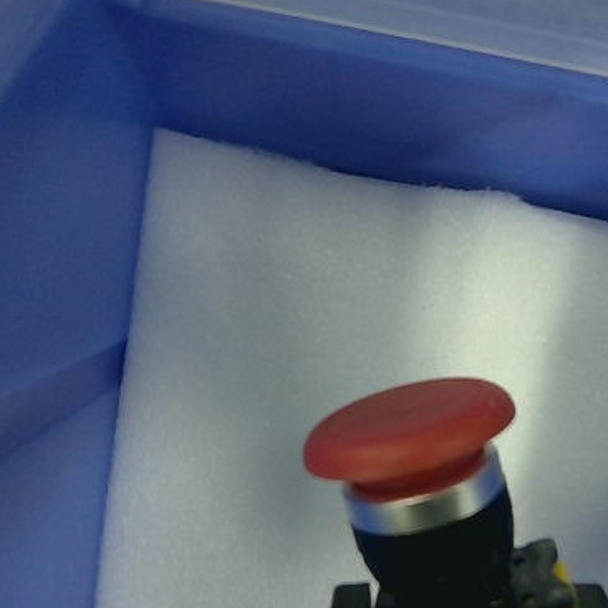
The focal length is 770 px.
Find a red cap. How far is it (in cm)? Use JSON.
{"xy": [405, 441], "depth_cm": 13.6}
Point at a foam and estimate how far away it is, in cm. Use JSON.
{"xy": [302, 289], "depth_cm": 19.9}
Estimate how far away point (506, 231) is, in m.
0.197
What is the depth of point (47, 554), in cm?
17.5
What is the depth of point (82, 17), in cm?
14.1
